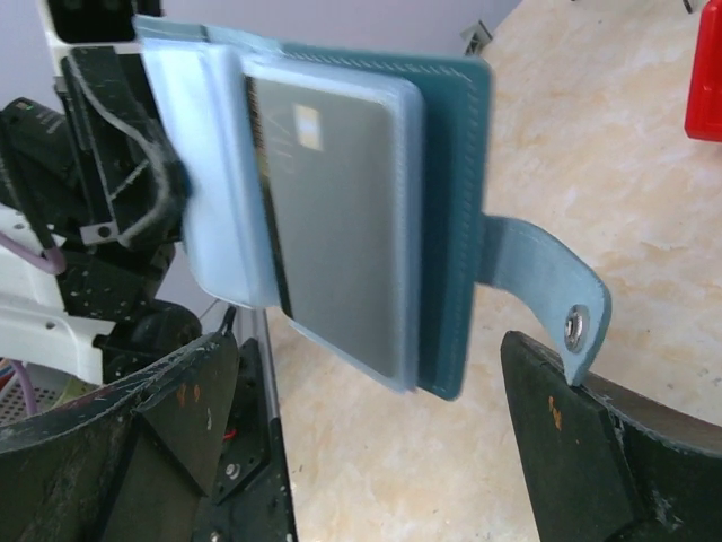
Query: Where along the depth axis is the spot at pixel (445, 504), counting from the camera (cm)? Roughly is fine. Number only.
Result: 28
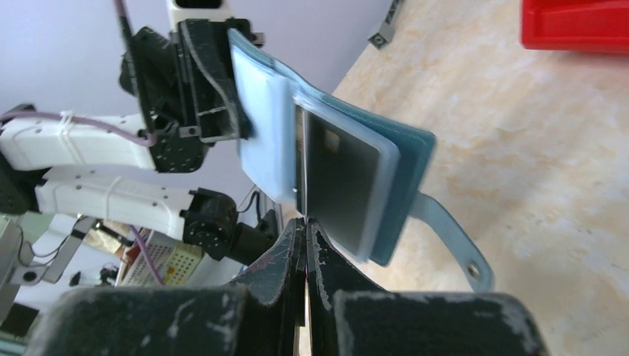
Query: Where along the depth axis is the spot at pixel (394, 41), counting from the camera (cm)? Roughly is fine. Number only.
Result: 55
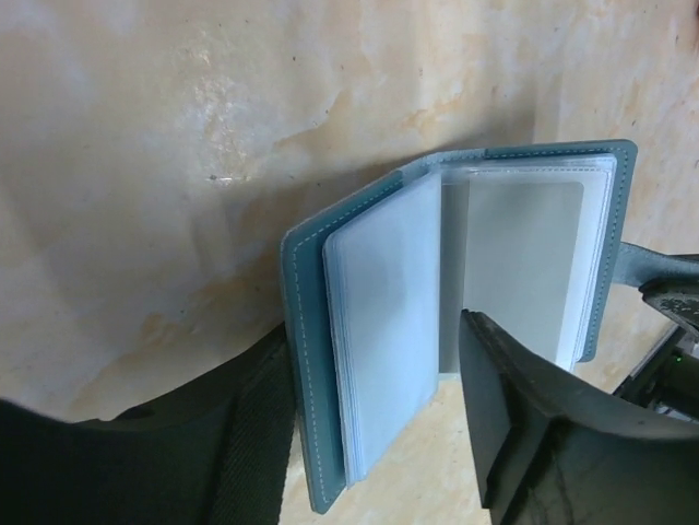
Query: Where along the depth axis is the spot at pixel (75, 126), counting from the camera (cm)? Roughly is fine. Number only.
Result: 10
